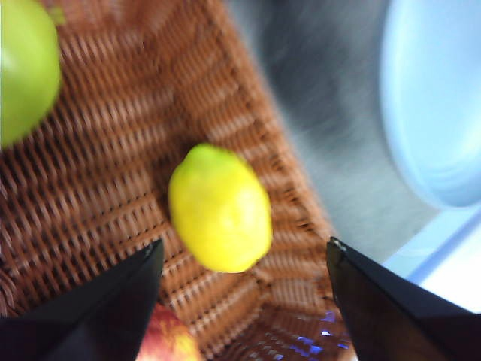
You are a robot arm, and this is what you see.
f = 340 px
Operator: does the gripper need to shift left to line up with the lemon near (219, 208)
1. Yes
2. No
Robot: 1.
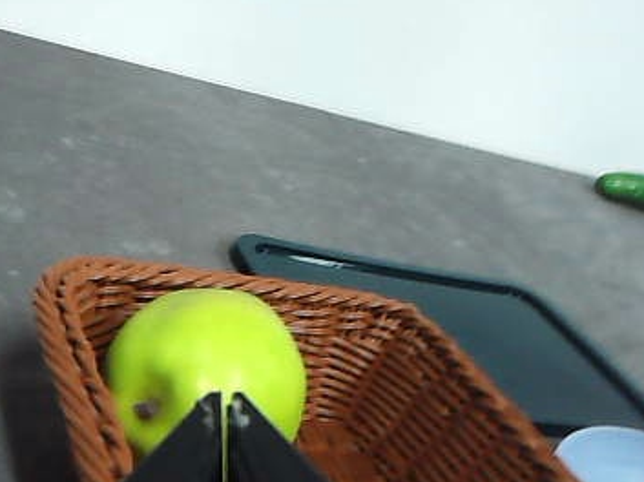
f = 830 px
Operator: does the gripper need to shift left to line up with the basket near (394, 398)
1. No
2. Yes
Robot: 1.
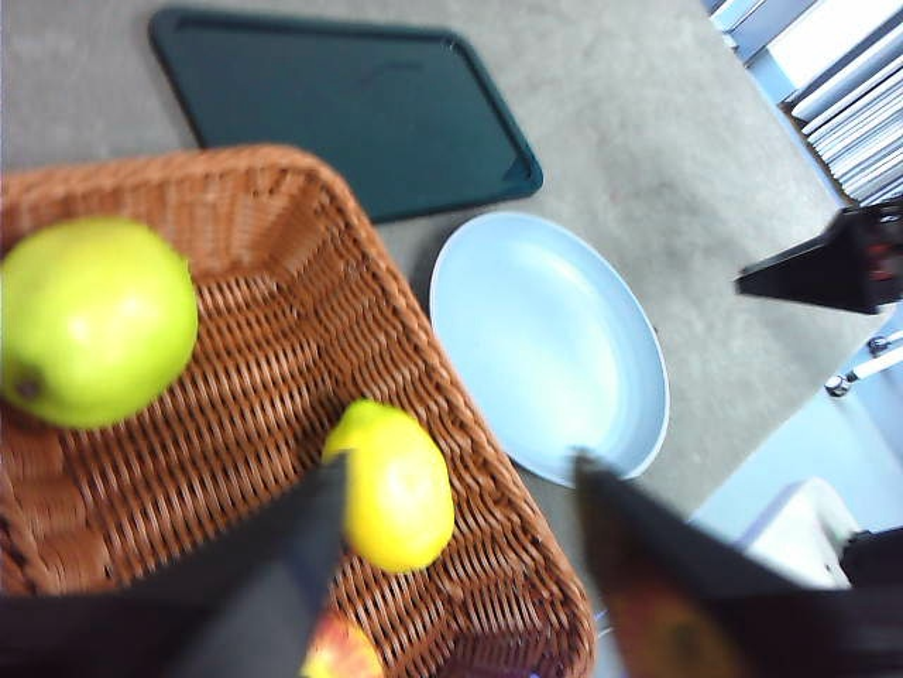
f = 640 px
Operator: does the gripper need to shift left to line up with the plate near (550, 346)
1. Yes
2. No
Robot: 2.
